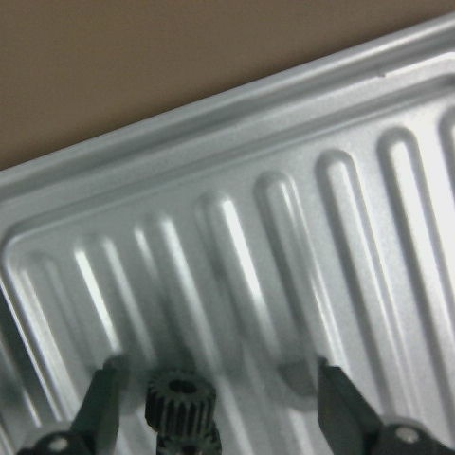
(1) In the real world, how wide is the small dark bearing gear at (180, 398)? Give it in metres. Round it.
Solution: 0.02 metres
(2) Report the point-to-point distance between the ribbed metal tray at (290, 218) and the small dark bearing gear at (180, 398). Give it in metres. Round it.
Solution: 0.07 metres
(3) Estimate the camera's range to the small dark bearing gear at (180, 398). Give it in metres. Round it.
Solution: 0.13 metres
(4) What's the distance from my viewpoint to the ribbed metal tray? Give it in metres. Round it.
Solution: 0.14 metres
